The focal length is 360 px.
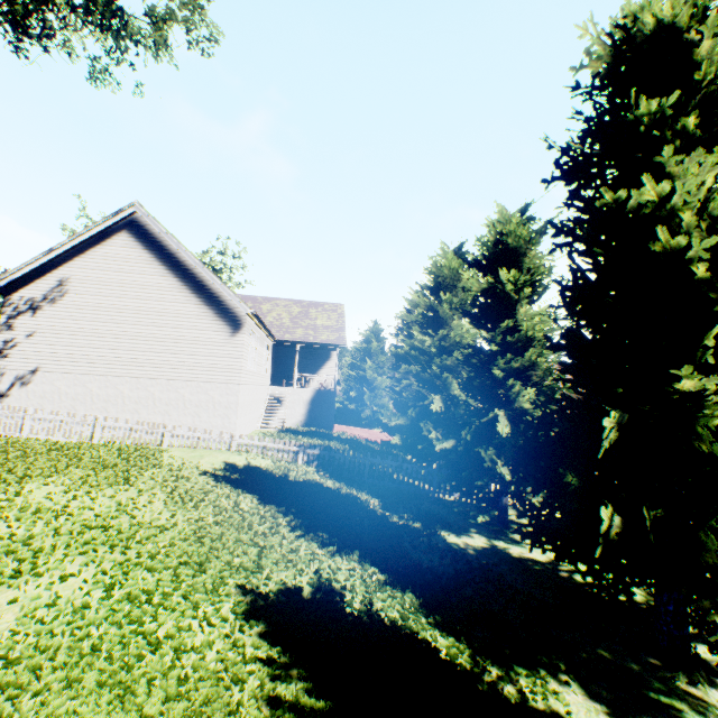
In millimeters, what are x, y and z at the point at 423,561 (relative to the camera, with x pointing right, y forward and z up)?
(1520, 8461, -4772)

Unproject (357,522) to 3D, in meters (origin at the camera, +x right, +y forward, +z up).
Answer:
(-0.04, 9.09, -4.13)

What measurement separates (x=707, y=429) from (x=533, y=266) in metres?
7.60

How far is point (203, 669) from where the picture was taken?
396 centimetres

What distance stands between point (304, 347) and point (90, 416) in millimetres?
15795

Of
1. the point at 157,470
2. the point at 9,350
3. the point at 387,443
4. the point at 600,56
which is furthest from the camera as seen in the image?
the point at 387,443

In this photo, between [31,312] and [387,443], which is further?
[387,443]

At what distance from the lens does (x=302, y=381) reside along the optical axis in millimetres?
27953

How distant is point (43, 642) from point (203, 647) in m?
1.65

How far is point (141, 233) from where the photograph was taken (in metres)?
16.4

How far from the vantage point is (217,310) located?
16562mm

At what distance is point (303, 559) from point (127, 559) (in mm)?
2902

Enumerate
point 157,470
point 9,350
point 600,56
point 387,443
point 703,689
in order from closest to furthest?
1. point 703,689
2. point 600,56
3. point 157,470
4. point 9,350
5. point 387,443

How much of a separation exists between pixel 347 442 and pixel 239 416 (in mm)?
5536

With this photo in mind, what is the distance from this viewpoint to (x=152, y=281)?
643 inches

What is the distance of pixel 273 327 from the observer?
27781 millimetres

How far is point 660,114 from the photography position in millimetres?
5785

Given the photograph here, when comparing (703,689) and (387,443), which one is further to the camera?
(387,443)

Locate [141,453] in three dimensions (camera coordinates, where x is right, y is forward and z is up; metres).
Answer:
(-7.33, 12.12, -3.20)

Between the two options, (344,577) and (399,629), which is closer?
(399,629)

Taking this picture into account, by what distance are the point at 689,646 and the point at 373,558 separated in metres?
5.26

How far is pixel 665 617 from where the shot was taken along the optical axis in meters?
5.98

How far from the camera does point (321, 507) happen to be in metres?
9.92
